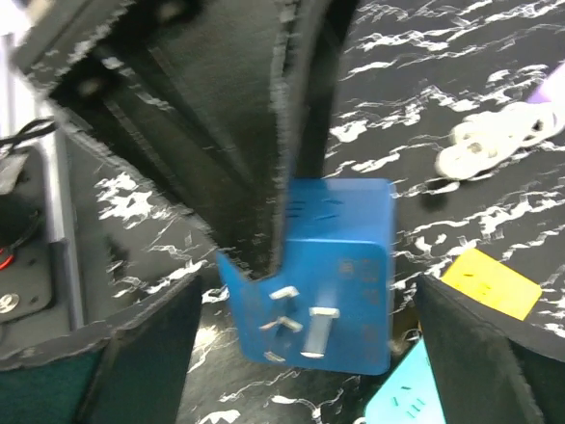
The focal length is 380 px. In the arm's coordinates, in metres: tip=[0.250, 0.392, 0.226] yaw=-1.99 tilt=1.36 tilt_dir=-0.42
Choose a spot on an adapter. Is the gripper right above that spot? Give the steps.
Adapter: at (318, 315)
Where the gripper would land: (307, 284)
Error right in the picture ≈ 0.005 m
Error up in the picture ≈ -0.015 m
Picture right, in the arm's axes = (cos(yaw), sin(yaw)) = (cos(-1.99), sin(-1.99)) = (-0.407, -0.913)
Picture up, in the arm's axes = (-sin(yaw), cos(yaw)) = (0.913, -0.407)
Move = error right × picture right + error up × picture up = 0.005 × (-0.407, -0.913) + (-0.015) × (0.913, -0.407) = (-0.016, 0.002) m
Goal = tip + move = (0.250, 0.392) + (-0.016, 0.002) = (0.234, 0.394) m
Length of the move = √((-0.016)² + 0.002²) = 0.016 m
Lined up (within 0.02 m)? 0.016 < 0.02, so yes
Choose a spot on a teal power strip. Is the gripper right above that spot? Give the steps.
Teal power strip: at (403, 413)
Where the gripper would land: (307, 284)
Error right in the picture ≈ 0.076 m
Error up in the picture ≈ -0.040 m
Picture right, in the arm's axes = (cos(yaw), sin(yaw)) = (cos(-1.99), sin(-1.99)) = (-0.407, -0.913)
Picture up, in the arm's axes = (-sin(yaw), cos(yaw)) = (0.913, -0.407)
Move = error right × picture right + error up × picture up = 0.076 × (-0.407, -0.913) + (-0.040) × (0.913, -0.407) = (-0.067, -0.053) m
Goal = tip + move = (0.250, 0.392) + (-0.067, -0.053) = (0.183, 0.339) m
Length of the move = √((-0.067)² + (-0.053)²) = 0.085 m
Lined up (within 0.02 m)? 0.085 ≥ 0.02, so no
